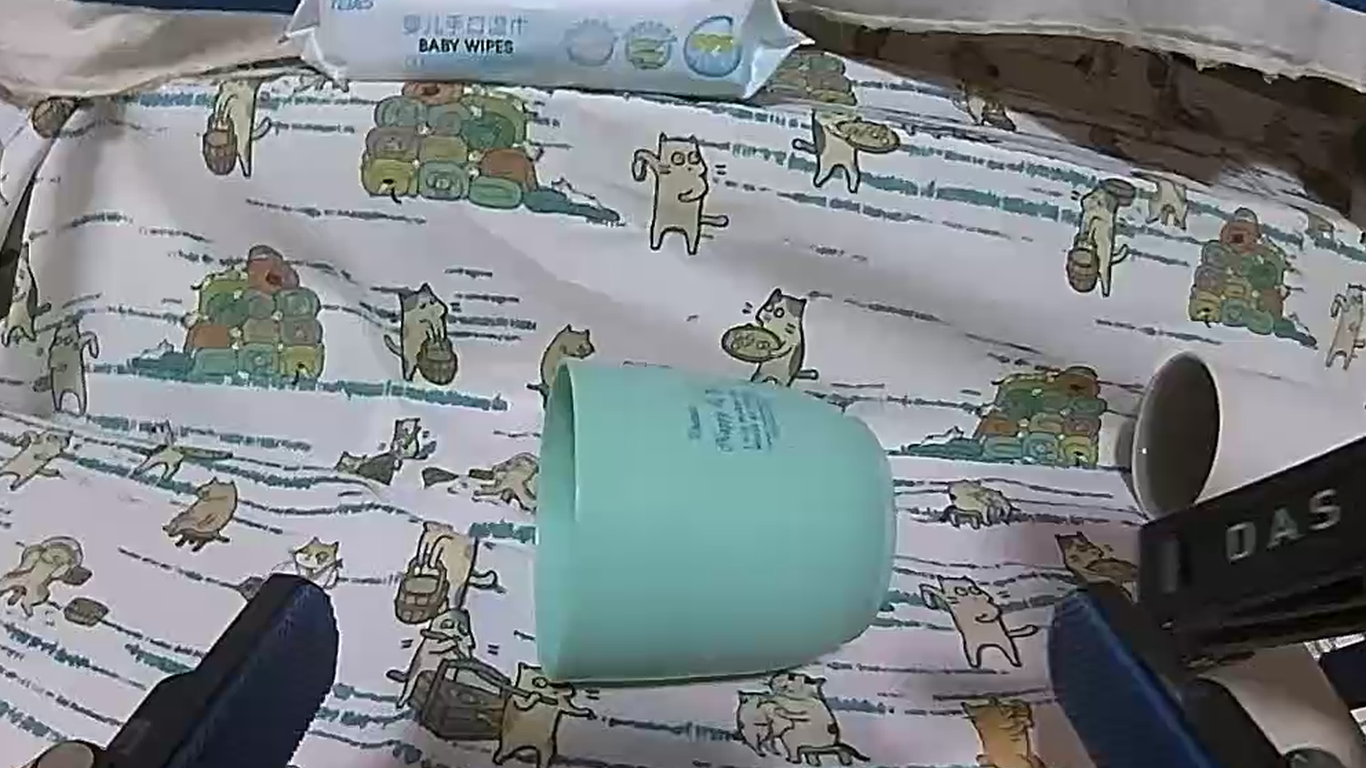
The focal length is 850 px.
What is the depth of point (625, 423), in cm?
20.6
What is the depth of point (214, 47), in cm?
34.0
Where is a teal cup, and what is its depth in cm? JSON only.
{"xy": [713, 528], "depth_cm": 20.2}
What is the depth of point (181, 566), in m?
0.25
